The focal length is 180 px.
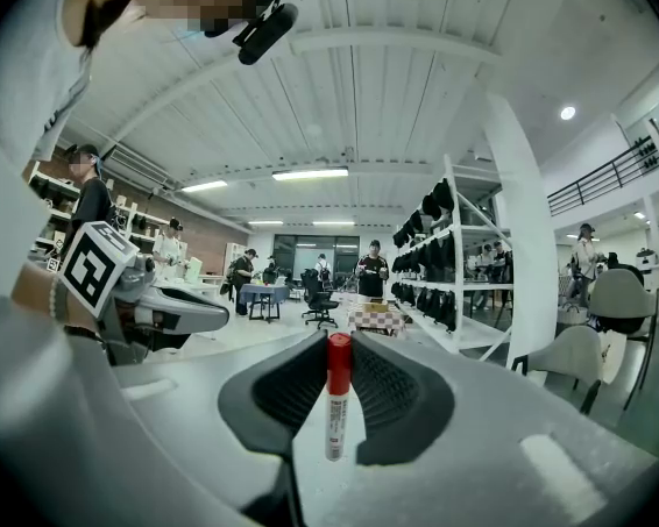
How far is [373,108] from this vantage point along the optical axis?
4.778ft

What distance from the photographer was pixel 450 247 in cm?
102.2

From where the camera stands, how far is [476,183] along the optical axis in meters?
1.061

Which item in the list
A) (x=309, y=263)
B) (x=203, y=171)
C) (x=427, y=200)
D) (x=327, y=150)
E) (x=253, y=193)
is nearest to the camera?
(x=427, y=200)

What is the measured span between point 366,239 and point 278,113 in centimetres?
365.7

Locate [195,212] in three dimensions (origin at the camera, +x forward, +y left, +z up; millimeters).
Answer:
(4175, 3823, 1362)

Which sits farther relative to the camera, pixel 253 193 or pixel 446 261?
pixel 253 193

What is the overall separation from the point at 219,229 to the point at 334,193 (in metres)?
3.996

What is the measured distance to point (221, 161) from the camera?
2.519m

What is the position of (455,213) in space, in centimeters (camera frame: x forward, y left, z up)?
(98.9, -85.5, 32.6)

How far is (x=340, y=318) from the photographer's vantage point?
3943mm

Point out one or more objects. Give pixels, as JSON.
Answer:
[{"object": "pen", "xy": [337, 403]}]

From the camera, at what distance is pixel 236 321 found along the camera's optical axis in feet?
10.356

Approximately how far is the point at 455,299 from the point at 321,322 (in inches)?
116.89

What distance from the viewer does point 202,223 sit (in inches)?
179.20

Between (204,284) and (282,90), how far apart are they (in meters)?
2.604

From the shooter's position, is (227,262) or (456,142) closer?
(456,142)

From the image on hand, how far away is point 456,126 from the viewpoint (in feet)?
4.480
